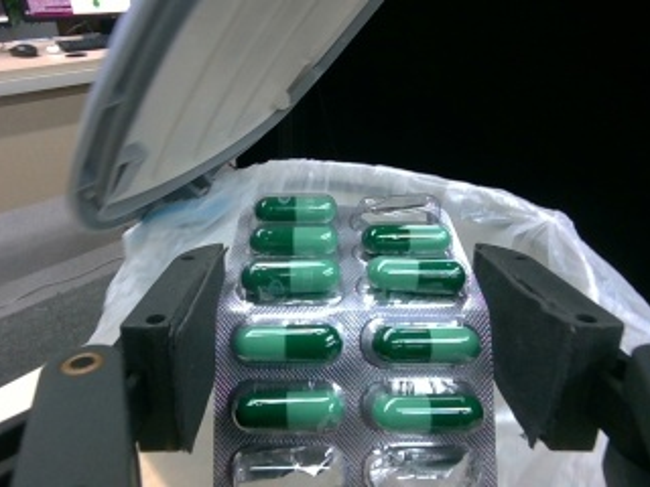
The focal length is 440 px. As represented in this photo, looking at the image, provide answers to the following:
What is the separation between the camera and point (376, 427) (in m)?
0.079

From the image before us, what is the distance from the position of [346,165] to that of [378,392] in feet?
0.775

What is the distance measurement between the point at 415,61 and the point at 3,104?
3.721 feet

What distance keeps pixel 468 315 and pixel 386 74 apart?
45.21 inches

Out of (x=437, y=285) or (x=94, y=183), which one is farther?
(x=94, y=183)

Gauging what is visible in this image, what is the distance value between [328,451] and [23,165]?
61.37 inches

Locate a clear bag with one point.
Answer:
(541, 238)

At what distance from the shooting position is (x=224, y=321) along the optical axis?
8.5 cm

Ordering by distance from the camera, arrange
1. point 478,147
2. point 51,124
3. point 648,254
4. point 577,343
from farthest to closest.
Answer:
1. point 51,124
2. point 478,147
3. point 648,254
4. point 577,343

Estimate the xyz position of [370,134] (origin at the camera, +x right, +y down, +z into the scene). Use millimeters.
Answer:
(128, -308, 1253)

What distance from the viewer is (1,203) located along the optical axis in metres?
1.308

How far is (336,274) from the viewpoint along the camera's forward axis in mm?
89

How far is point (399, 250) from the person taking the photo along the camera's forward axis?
3.87 inches

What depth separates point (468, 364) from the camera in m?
0.084

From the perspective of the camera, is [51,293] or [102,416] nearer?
[102,416]

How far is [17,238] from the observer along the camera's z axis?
5.725 ft

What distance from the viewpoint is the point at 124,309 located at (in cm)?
18.6

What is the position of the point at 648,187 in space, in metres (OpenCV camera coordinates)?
(0.585, -0.101, 0.806)
